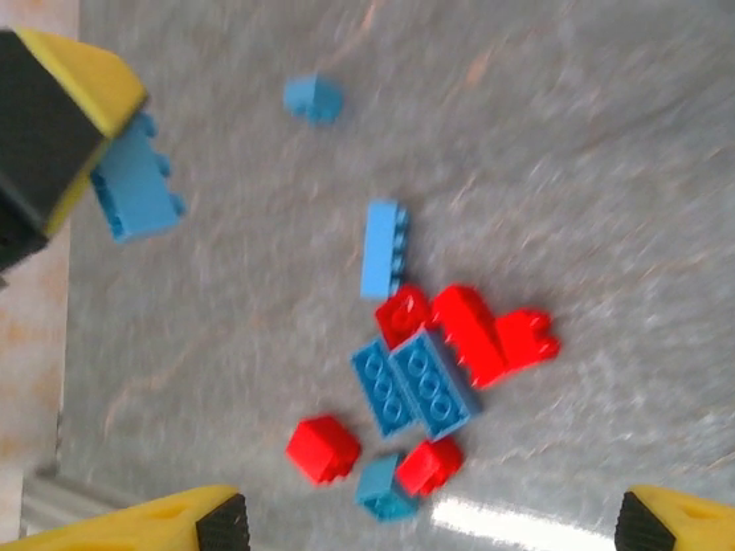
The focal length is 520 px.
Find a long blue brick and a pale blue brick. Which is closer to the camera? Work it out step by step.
Long blue brick: at (386, 247), depth ≈ 34.4 cm
Pale blue brick: at (134, 199), depth ≈ 19.2 cm
Depths: 19.2 < 34.4
Closer: pale blue brick
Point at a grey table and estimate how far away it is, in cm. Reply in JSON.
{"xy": [662, 199], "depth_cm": 28.6}
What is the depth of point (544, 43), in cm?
32.4
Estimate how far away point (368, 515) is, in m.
0.380
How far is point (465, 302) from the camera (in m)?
0.313
